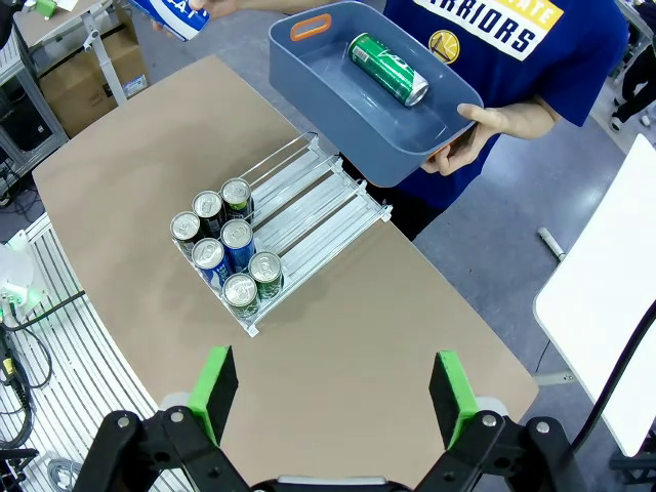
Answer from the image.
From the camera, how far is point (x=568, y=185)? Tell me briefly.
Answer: About 2085 millimetres from the camera.
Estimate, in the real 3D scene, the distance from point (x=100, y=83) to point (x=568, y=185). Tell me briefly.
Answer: Close to 2929 millimetres.
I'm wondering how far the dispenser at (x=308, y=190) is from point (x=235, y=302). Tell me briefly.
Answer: Close to 332 millimetres.
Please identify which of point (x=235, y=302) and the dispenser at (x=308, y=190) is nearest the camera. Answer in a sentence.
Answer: That's point (x=235, y=302).
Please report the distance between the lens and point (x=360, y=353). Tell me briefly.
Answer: 671 millimetres.
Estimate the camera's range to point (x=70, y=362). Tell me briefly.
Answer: Looks like 703 millimetres.
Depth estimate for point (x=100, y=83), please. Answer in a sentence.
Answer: It's about 1558 millimetres away.
